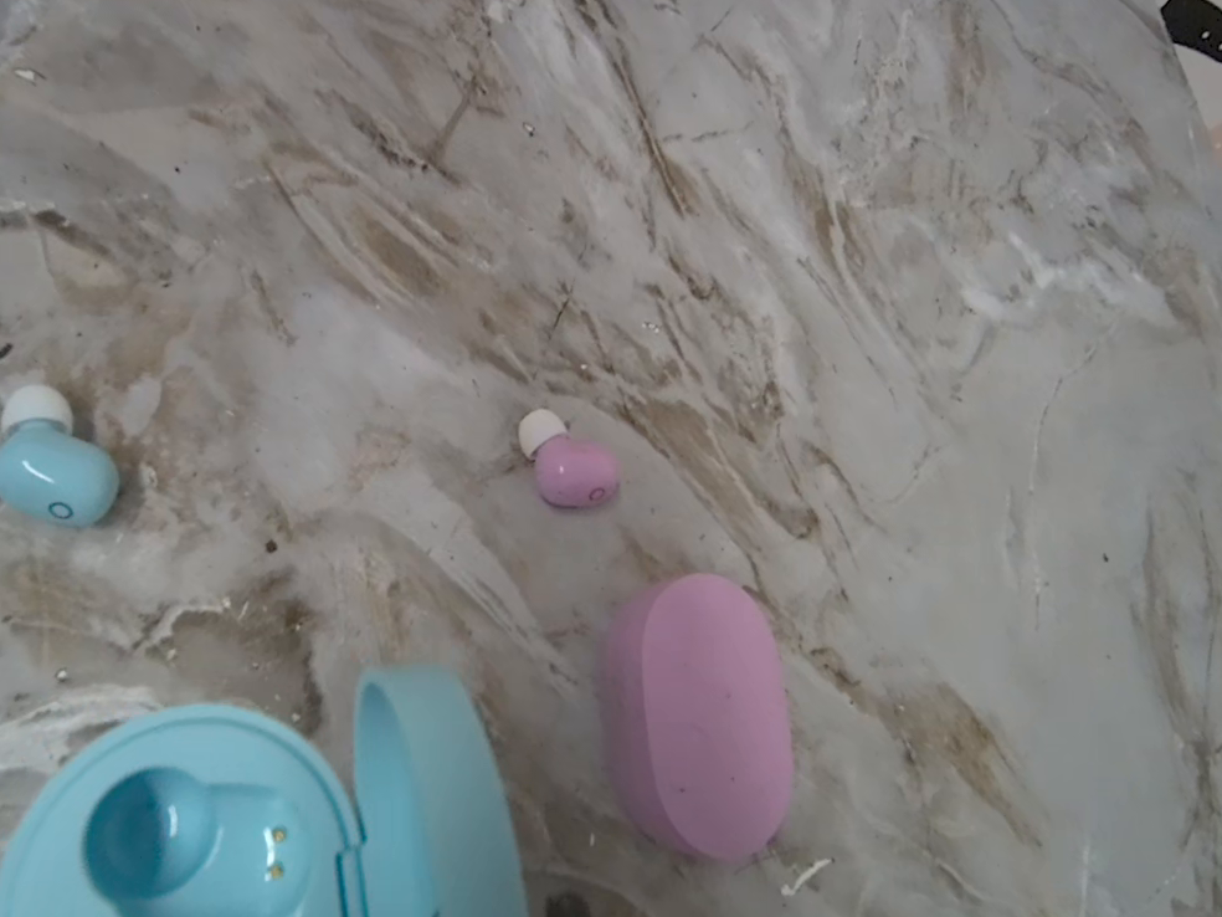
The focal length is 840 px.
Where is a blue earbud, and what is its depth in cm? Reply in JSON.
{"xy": [55, 476], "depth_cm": 15.5}
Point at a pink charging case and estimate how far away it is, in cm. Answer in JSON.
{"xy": [693, 693], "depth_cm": 18.8}
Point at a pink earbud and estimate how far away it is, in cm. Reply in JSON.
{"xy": [576, 476], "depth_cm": 20.4}
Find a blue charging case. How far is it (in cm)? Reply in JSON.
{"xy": [196, 869], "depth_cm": 9.6}
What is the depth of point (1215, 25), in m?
0.45
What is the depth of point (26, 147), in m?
0.18
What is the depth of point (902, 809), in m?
0.24
